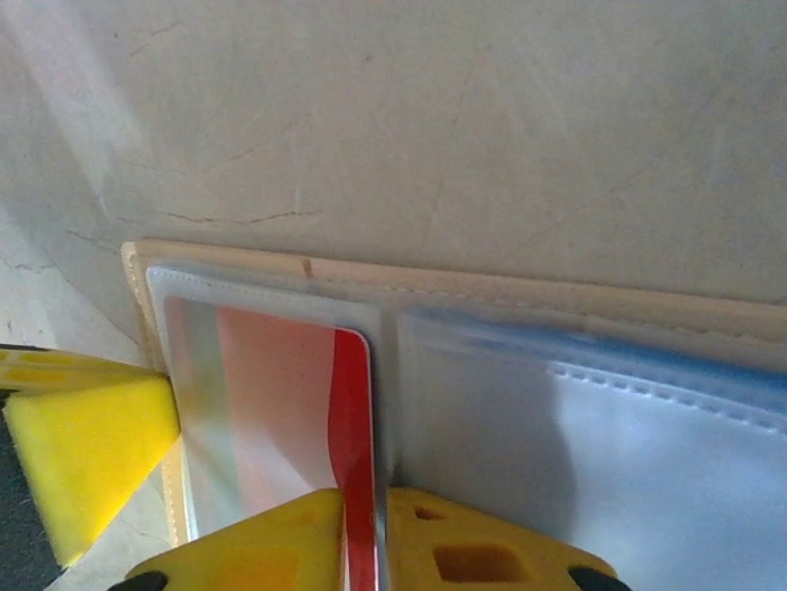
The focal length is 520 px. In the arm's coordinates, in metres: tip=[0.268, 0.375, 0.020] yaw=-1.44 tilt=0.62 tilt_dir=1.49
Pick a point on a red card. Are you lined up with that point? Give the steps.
Red card: at (286, 400)
Where the gripper would land, going straight down: (370, 511)
Gap right in the picture ≈ -0.020 m
Gap up in the picture ≈ 0.016 m
Picture right, in the arm's axes = (cos(yaw), sin(yaw)) = (cos(-1.44), sin(-1.44)) = (0.130, -0.991)
Picture up, in the arm's axes = (-sin(yaw), cos(yaw)) = (0.991, 0.130)
Move = gap right × picture right + gap up × picture up = -0.020 × (0.130, -0.991) + 0.016 × (0.991, 0.130) = (0.013, 0.022) m
Goal = tip + move = (0.268, 0.375) + (0.013, 0.022) = (0.281, 0.397) m
Length of the move = √(0.013² + 0.022²) = 0.026 m
Lined up (within 0.02 m)? 0.026 ≥ 0.02, so no
